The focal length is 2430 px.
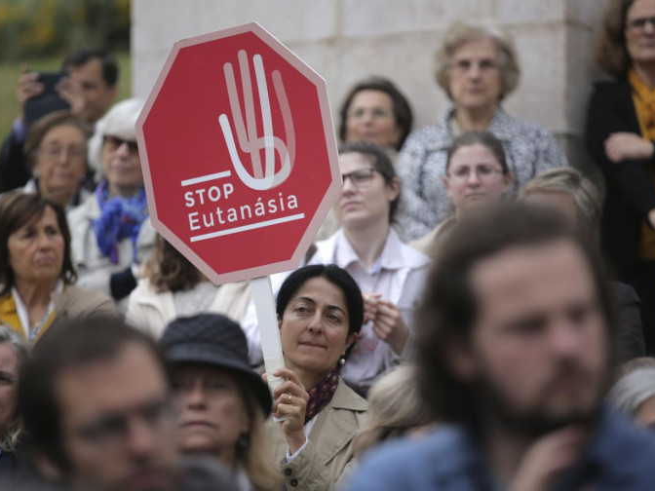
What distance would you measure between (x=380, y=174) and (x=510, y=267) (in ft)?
25.8

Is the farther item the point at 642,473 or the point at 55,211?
the point at 55,211

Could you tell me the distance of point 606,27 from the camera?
517 inches

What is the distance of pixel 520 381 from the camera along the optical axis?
12.2 ft

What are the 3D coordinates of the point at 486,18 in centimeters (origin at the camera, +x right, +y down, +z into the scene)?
(93, -132, 1419)

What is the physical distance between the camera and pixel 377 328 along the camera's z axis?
1019 cm

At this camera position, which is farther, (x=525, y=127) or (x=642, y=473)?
(x=525, y=127)

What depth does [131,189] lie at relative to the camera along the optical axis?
13.9 metres

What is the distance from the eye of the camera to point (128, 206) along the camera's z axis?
1361 cm

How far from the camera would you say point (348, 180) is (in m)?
11.6

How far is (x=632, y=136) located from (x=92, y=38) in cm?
1660

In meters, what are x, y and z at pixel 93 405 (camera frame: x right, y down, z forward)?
(-0.40, 0.27, 4.12)

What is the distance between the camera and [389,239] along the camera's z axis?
37.3 feet

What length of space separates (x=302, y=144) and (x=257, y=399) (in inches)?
72.3

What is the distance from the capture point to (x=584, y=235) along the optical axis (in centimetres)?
434

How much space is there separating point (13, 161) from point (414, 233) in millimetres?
4490

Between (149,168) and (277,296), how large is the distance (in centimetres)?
145

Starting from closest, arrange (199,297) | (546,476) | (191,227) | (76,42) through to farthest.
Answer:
(546,476) → (191,227) → (199,297) → (76,42)

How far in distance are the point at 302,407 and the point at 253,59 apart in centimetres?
120

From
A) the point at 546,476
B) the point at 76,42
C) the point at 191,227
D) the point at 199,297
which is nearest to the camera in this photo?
the point at 546,476

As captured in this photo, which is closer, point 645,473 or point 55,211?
point 645,473

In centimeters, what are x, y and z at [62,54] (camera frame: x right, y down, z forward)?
(-312, -226, 2864)

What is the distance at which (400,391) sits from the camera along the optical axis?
292 inches
